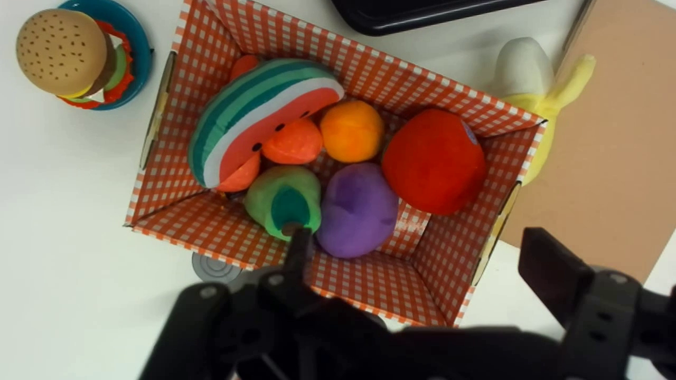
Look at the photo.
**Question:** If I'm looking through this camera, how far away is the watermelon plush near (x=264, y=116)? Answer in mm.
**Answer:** 264 millimeters

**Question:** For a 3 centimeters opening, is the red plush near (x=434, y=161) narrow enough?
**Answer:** nope

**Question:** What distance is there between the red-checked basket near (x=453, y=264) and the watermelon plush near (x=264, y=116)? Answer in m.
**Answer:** 0.190 meters

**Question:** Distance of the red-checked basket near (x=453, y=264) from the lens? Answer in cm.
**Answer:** 31.7 centimeters

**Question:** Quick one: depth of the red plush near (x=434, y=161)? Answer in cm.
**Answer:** 28.1 centimeters

